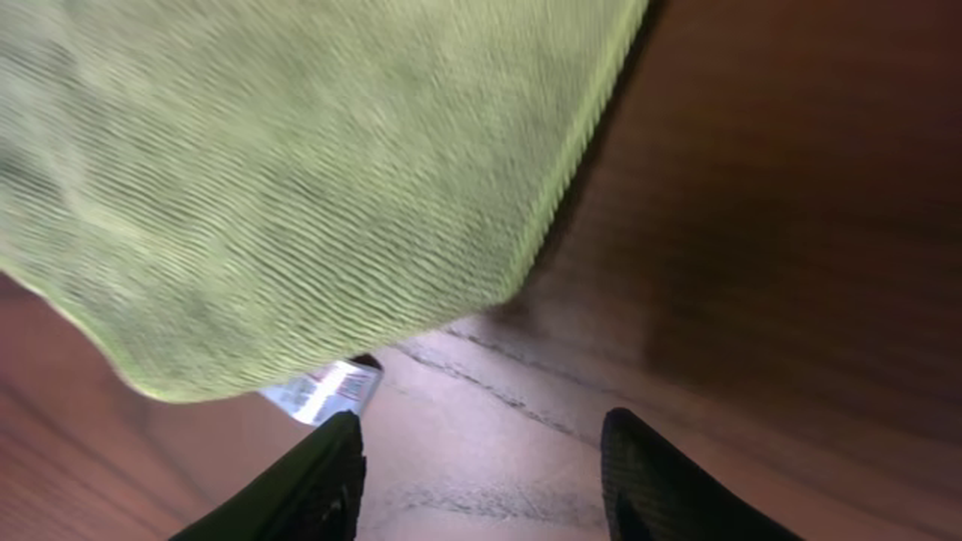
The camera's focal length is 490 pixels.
Input: how far ahead along the gripper direction is the cloth at x=289, y=163
Output: 0.057 m
Input: On which side, left or right, of the fingers is the cloth at x=289, y=163?
Output: left
Input: In the picture from the camera on the wrist, what's the up/down difference between the cloth at x=289, y=163 and the gripper's direction line?
Output: 0.043 m up
